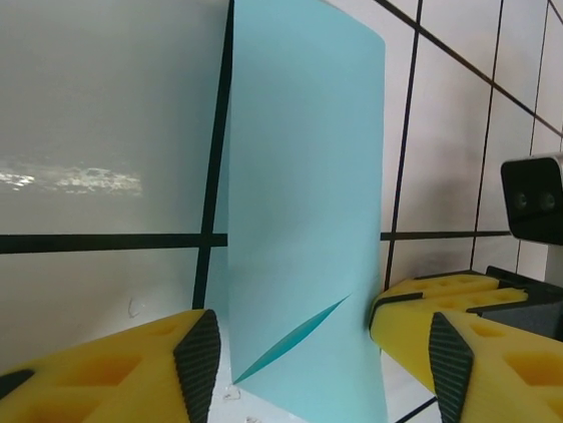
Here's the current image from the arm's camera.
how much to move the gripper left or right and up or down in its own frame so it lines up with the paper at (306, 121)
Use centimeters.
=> It's 0.6 centimeters left and 3.0 centimeters up.
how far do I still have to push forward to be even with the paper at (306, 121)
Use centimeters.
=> Around 6.7 centimeters to go.
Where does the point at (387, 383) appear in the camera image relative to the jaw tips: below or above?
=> In the camera image, the point at (387, 383) is below the jaw tips.
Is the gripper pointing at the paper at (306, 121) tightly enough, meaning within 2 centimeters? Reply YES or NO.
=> NO.
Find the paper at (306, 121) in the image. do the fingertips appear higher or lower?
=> The fingertips are lower in the image.
